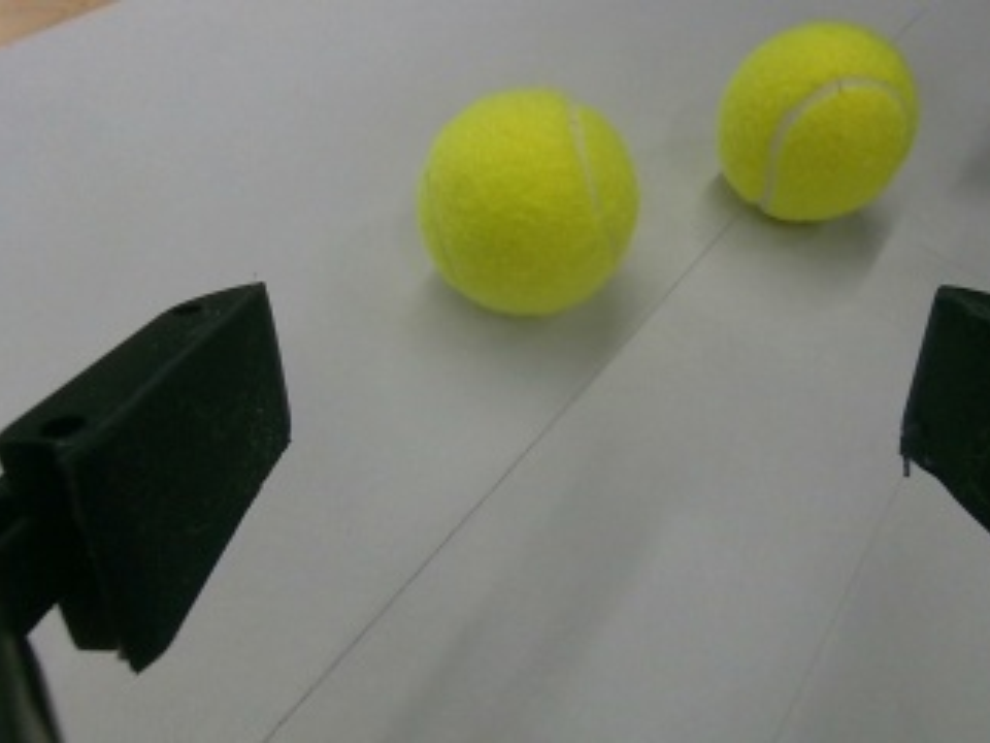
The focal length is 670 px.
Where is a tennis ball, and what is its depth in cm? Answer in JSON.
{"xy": [527, 196], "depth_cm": 17.5}
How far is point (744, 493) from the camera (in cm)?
19.0
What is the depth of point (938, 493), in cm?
19.4
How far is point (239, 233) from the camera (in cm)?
23.4
